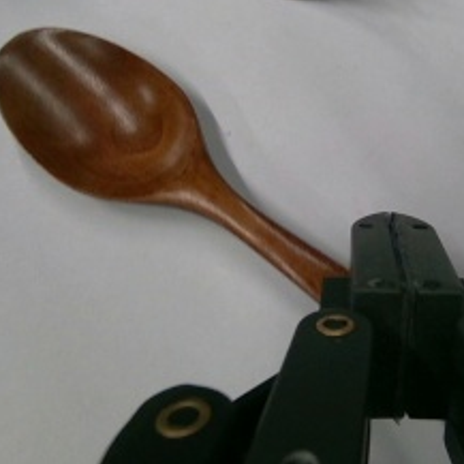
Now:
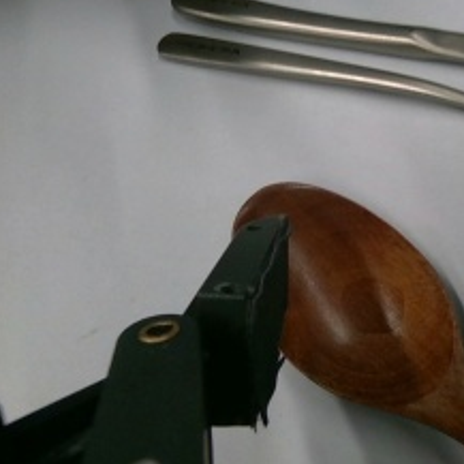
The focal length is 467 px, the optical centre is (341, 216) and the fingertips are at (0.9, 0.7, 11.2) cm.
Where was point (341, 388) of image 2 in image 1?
[101, 192]
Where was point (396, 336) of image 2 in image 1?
[156, 152]
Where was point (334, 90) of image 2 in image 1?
out of view
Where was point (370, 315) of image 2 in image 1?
[136, 141]
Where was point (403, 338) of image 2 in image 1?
[160, 153]
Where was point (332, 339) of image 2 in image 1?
[99, 161]
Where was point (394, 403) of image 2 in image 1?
[143, 194]
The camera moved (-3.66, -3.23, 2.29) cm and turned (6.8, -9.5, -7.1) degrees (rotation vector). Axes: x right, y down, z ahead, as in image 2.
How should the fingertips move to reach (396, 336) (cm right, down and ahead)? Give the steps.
Same point in image 1: (156, 152)
Lens distortion: small
With the camera's turn undone = (156, 152) rotated by (-6.8, 9.5, 7.1) degrees = (248, 193)
Shift in x = 248 - 396 = -148 px
Pixels from centre = 248 - 341 = -93 px
Depth = (focal length × move right - pixels from centre × move ahead) / shift = (467 × (-3.66) - (-93) × 2.29) / (-148) = (-1709.22 - (-212.97)) / (-148) = -1496.25 / (-148) = 10.1 cm
Right of the camera = (x - centre x) × depth / focal length = (396 - 341) × 10.1 / 467 = 1.2 cm
Down from the camera = (y - centre y) × depth / focal length = (336 - 216) × 10.1 / 467 = 2.6 cm
Offset = (right, down, depth) - fingertips = (1.2, 2.6, 10.1) - (0.9, 0.7, 11.2) = (0.3, 1.9, -1.1) cm
If I closed now, would that point be between the fingertips? maybe
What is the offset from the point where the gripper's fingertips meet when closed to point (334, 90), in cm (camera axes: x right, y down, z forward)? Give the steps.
Same point in image 1: out of view, so can't triangulate
Estimated depth ≈ 16.0 cm
Right of the camera = (x - centre x) × depth / focal length = (334 - 341) × 16.0 / 467 = -0.2 cm
Down from the camera = (y - centre y) × depth / focal length = (90 - 216) × 16.0 / 467 = -4.3 cm
Offset = (right, down, depth) - fingertips = (-0.2, -4.3, 16.0) - (0.9, 0.7, 11.2) = (-1.1, -5.0, 4.8) cm
If I closed now, would that point be between the fingertips? no
